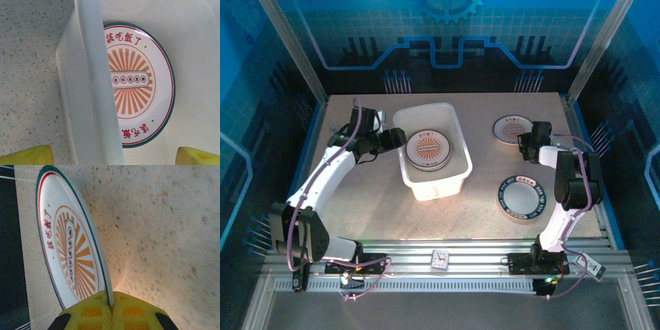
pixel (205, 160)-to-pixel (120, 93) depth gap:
20 cm.
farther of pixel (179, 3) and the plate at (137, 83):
The plate at (137, 83).
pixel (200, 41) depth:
27 cm.
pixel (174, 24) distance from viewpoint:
28 cm.
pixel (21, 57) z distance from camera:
25 cm.
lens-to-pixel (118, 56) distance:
27 cm.
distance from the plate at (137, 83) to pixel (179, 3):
12 cm.
